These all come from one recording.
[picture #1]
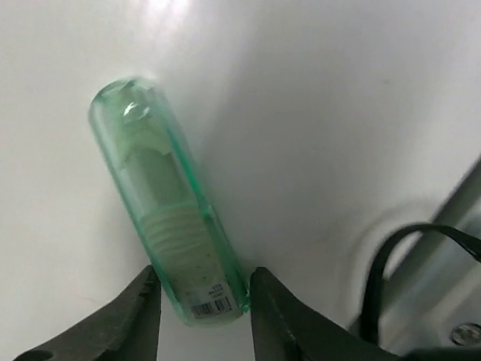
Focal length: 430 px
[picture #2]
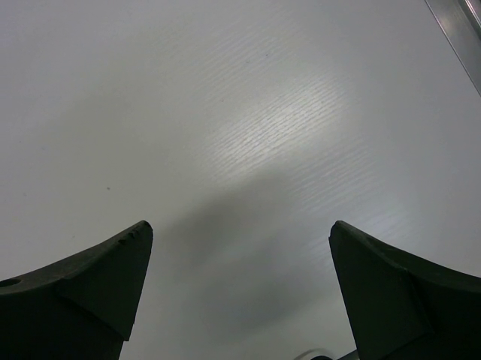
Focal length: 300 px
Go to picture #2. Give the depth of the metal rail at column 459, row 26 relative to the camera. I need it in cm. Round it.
About 24 cm
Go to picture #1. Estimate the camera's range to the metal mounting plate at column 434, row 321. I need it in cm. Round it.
About 14 cm
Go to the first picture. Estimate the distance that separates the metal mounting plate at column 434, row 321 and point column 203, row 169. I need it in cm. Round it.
About 9 cm
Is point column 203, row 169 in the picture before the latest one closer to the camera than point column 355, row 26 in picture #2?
Yes
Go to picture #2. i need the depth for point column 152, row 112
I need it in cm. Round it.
About 25 cm
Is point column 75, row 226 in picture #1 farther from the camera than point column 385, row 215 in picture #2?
No
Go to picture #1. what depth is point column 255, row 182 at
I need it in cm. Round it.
About 13 cm
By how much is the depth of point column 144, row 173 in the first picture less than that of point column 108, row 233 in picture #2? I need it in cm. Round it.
14 cm
